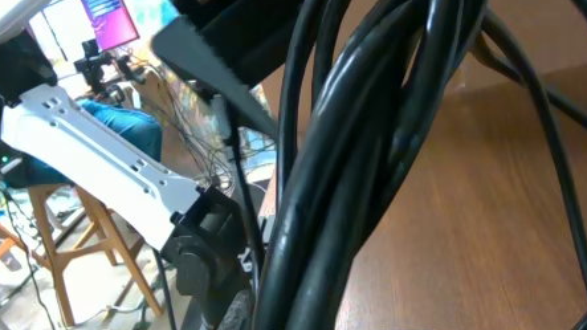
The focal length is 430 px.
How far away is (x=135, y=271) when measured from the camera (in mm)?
1832

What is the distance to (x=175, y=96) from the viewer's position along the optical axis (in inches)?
98.90

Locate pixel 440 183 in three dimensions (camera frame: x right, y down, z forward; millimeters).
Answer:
(218, 27, 643)

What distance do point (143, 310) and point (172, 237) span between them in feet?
5.412

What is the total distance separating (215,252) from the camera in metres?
0.409

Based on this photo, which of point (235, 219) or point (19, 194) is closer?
point (235, 219)

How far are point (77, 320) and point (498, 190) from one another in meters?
2.004

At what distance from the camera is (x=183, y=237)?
0.408 m

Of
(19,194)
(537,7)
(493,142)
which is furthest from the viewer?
(19,194)

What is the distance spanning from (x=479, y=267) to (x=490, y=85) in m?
0.526

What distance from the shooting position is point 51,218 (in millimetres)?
2171

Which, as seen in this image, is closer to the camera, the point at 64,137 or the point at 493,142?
the point at 64,137

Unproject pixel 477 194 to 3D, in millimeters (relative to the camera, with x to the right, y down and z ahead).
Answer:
(252, 40, 596)

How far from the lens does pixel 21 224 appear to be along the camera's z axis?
2224 millimetres

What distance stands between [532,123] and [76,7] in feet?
7.394

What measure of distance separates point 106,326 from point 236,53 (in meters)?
1.994

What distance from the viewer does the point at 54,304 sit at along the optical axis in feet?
6.879

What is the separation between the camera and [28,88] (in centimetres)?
41.4

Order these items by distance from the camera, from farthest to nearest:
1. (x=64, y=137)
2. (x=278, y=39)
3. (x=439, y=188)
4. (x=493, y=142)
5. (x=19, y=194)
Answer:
1. (x=19, y=194)
2. (x=493, y=142)
3. (x=439, y=188)
4. (x=64, y=137)
5. (x=278, y=39)

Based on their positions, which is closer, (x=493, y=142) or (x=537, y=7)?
(x=493, y=142)

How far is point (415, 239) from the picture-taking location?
1.818 ft

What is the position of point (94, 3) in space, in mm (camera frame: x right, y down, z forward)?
(-1046, -852, 2207)

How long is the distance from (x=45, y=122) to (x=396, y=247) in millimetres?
423
